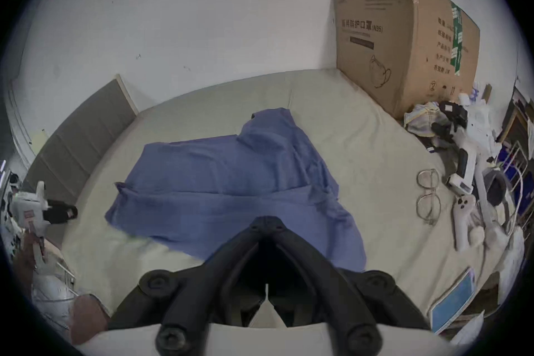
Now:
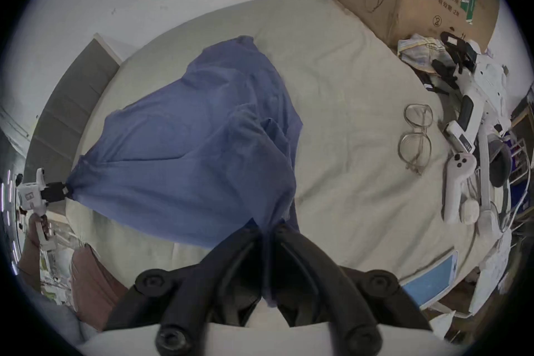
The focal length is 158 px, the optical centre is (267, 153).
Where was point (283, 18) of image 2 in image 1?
[306, 98]
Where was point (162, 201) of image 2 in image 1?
hidden
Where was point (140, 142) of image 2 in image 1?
[179, 212]
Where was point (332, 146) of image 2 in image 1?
[371, 218]
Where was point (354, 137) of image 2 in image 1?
[385, 208]
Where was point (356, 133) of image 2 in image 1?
[386, 205]
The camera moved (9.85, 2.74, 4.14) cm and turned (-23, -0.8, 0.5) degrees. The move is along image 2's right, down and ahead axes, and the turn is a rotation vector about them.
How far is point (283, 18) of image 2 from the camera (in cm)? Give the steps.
Same point in image 1: (306, 98)
Lens distortion: too large to triangulate
Depth ≈ 39.4 cm
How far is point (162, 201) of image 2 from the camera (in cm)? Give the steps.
Same point in image 1: hidden, so can't triangulate
Depth ≈ 20.5 cm
